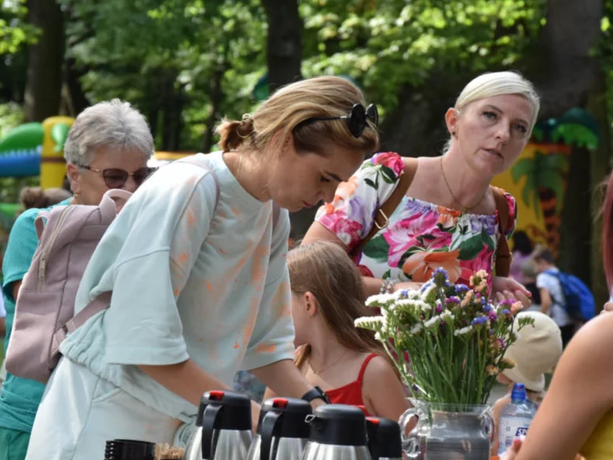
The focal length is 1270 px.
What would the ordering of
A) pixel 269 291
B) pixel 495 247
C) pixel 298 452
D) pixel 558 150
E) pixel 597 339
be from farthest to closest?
pixel 558 150
pixel 495 247
pixel 269 291
pixel 298 452
pixel 597 339

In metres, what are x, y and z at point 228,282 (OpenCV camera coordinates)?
(-0.19, 0.13, 3.07)

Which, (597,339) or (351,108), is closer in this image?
(597,339)

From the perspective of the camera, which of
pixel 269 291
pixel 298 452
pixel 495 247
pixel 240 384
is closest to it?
pixel 298 452

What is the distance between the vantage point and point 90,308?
10.1 ft

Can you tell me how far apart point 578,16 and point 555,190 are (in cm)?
230

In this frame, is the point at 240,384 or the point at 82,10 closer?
the point at 240,384

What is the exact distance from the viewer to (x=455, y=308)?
9.39 ft

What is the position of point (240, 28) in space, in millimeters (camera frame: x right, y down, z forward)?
(-1031, -3133, 19891)

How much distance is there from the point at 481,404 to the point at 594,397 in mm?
802

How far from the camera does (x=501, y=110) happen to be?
12.8ft

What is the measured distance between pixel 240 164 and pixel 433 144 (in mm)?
12171

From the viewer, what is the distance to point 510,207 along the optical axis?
4240 mm

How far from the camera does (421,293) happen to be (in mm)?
2907

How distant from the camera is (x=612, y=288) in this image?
2.30 metres

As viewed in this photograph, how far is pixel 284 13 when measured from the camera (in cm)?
1502

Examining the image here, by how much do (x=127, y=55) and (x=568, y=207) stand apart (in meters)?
6.30

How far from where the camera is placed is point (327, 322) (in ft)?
13.6

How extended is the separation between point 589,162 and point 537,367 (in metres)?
14.1

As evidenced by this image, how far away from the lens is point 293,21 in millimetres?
15001

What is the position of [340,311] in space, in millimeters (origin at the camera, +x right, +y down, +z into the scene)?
(109, 266, 4123)

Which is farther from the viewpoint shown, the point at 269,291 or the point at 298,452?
the point at 269,291

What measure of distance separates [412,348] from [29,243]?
71.8 inches
